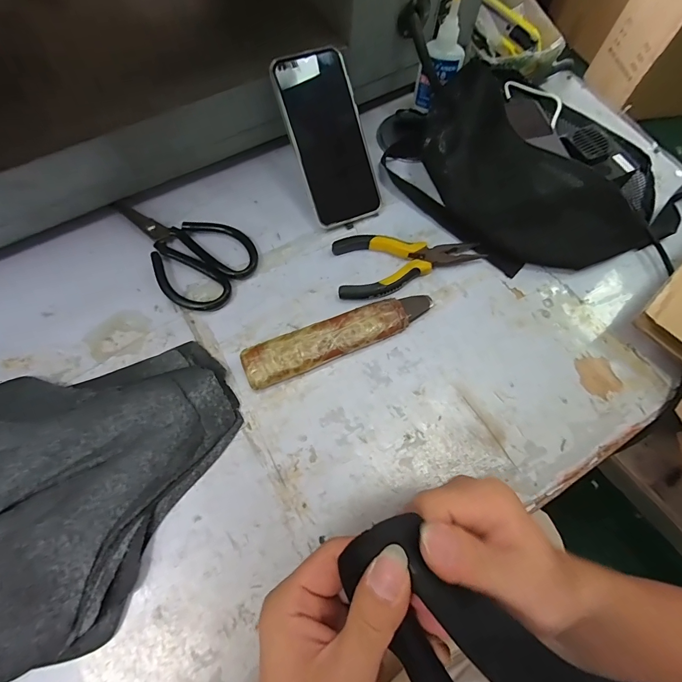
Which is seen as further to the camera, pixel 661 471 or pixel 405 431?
pixel 661 471

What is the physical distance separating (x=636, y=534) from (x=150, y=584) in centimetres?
126.1

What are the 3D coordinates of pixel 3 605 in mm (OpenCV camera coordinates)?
(-241, 189, 270)

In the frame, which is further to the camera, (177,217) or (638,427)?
(177,217)

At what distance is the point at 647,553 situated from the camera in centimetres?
102.1

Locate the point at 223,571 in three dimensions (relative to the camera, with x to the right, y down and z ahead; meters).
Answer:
(-0.092, 0.180, 0.294)

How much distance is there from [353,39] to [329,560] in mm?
467

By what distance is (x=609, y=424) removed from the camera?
34.2 centimetres

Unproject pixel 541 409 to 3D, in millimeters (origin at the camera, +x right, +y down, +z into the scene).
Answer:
(185, 63, 347)

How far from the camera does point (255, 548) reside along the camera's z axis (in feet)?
0.988

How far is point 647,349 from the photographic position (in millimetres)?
367

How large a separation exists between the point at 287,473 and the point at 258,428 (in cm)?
4.7

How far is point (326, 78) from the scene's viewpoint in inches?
14.86

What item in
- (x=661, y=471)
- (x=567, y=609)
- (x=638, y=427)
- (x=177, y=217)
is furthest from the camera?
(x=661, y=471)

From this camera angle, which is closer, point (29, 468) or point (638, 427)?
point (29, 468)

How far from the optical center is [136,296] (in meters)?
0.381

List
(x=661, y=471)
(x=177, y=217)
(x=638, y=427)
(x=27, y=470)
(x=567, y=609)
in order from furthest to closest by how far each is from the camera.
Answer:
(x=661, y=471) → (x=177, y=217) → (x=638, y=427) → (x=27, y=470) → (x=567, y=609)

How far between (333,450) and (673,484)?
1126 mm

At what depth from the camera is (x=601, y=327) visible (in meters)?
0.381

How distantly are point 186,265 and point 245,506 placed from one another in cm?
24.5

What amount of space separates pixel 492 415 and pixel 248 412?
221 mm

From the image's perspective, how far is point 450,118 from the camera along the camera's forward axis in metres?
0.398

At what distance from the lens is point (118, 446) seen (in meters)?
0.315
